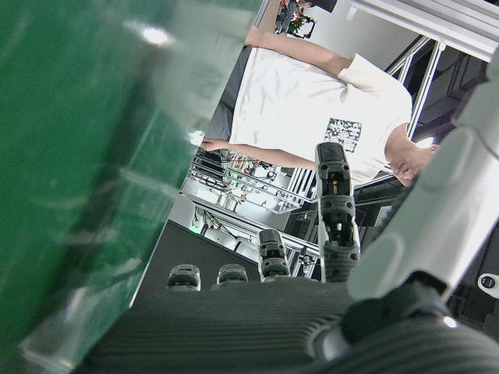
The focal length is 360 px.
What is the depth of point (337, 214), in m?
0.183
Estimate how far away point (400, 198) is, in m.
0.082
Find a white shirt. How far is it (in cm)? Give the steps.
Pixel: (293, 107)
Edge pixels: (242, 80), (391, 131)
Size in the image = sqrt((391 - 242)^2 + (131 - 80)^2) = 157 px
Actual size: about 58.5 cm
Depth = focal length * actual size / size in the image = 360 * 58.5 / 157 = 134.1 cm
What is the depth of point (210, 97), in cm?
20.9
